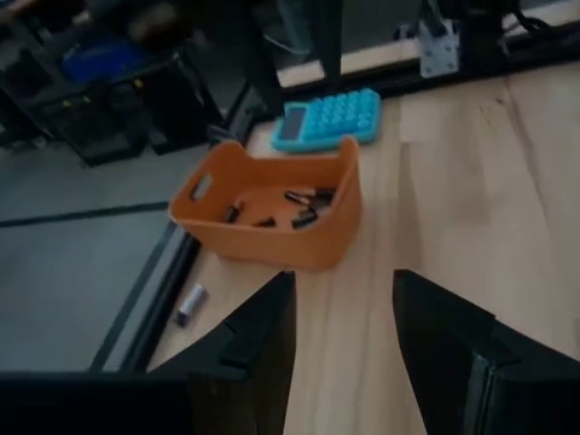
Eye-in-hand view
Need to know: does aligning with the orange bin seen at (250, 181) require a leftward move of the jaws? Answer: yes
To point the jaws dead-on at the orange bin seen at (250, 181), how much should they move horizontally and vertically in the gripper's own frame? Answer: left: 83 millimeters / down: 75 millimeters
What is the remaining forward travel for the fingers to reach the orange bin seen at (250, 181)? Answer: about 415 millimeters
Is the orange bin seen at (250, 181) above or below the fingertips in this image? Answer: above
